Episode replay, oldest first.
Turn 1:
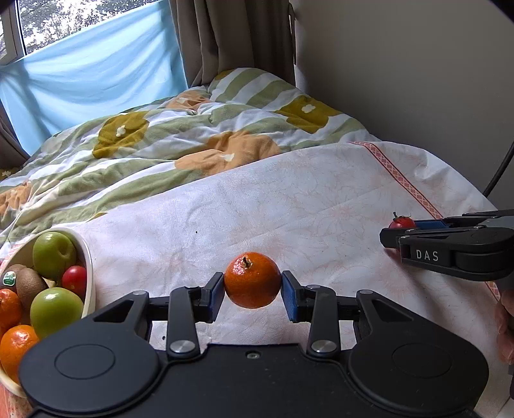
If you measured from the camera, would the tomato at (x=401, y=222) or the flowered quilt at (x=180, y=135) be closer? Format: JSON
{"estimate": "tomato"}
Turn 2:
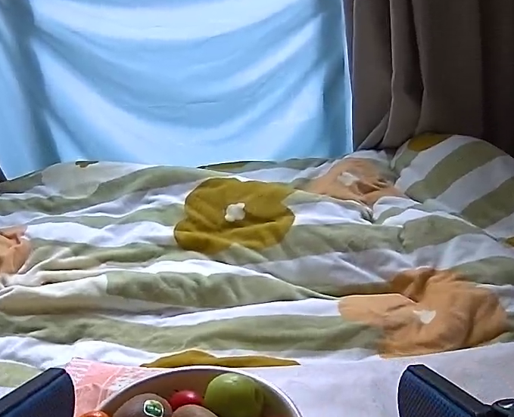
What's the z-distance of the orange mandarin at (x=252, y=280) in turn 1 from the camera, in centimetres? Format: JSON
{"estimate_cm": 13.3}
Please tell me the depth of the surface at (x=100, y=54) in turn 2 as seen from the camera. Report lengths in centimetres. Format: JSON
{"estimate_cm": 161.3}
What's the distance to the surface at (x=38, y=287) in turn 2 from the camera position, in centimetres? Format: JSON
{"estimate_cm": 101.4}
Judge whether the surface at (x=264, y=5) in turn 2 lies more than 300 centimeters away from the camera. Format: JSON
{"estimate": false}
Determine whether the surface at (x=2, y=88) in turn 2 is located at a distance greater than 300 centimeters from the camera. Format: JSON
{"estimate": false}
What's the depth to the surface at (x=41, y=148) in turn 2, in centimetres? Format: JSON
{"estimate_cm": 172.1}
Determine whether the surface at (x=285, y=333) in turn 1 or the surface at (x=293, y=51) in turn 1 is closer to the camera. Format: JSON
{"estimate": "surface at (x=285, y=333) in turn 1"}
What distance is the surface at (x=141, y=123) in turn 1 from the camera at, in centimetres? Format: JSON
{"estimate_cm": 72.7}
